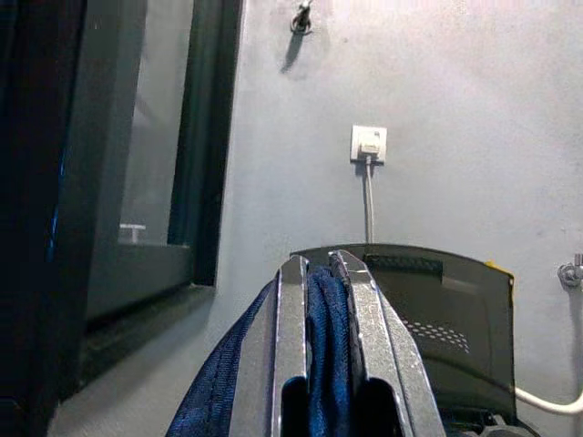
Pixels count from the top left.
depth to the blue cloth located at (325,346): 8 cm.
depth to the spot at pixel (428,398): 7 cm.
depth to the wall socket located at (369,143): 91 cm.
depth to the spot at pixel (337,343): 8 cm.
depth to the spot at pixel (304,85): 95 cm.
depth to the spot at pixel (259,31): 98 cm.
